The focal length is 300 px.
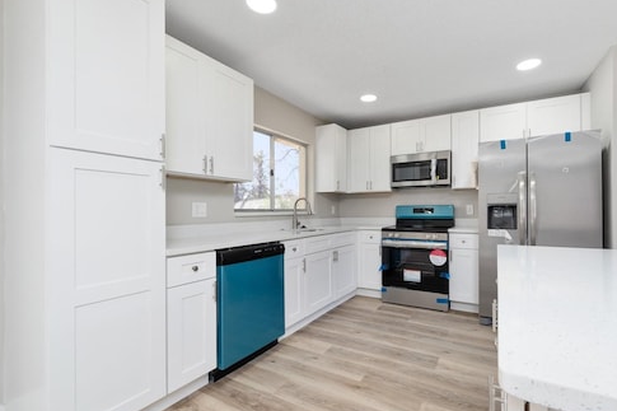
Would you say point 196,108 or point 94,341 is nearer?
point 94,341

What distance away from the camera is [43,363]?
1.38m

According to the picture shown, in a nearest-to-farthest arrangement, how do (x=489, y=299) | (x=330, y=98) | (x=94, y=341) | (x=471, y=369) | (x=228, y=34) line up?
(x=94, y=341) < (x=471, y=369) < (x=228, y=34) < (x=489, y=299) < (x=330, y=98)

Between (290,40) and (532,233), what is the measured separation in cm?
258

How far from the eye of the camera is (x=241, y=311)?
2.10 m

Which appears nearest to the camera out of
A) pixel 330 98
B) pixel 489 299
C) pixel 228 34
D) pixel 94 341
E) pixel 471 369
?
pixel 94 341

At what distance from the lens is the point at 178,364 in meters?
1.78

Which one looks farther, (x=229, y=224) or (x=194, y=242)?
(x=229, y=224)

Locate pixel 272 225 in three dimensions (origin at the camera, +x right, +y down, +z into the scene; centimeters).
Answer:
(-35, 22, 330)

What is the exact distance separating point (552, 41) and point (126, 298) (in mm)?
3227

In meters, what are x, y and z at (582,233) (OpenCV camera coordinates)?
(2.32, 0.24, 2.23)

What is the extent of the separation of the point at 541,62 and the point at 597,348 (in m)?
2.84

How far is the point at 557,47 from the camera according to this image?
2092mm

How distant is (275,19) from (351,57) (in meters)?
0.72

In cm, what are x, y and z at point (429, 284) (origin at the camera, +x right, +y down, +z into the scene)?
(136, 88, 315)

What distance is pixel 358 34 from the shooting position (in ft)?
7.03

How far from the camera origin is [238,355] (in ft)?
6.84

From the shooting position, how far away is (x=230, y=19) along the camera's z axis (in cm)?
209

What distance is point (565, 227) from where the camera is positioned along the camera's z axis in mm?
2295

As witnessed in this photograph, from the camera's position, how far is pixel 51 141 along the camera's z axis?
4.52 ft

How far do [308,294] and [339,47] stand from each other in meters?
2.15

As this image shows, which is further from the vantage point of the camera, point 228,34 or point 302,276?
point 302,276

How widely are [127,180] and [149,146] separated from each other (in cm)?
21
